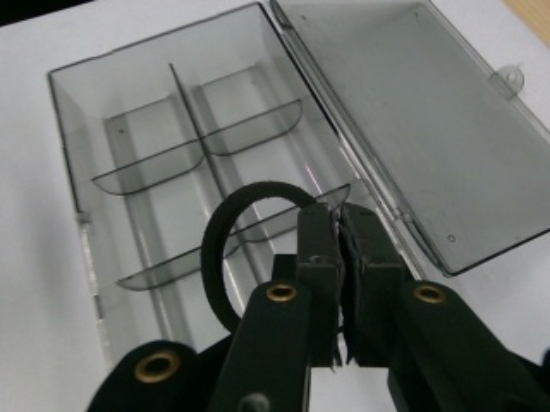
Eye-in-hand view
**Question:** Camera-to-spot at <105, 275> range? Reply in plain English.
**Answer:** Close to 19.2 centimeters.

**Question:** Point to the open lid.
**Answer:** <439, 129>

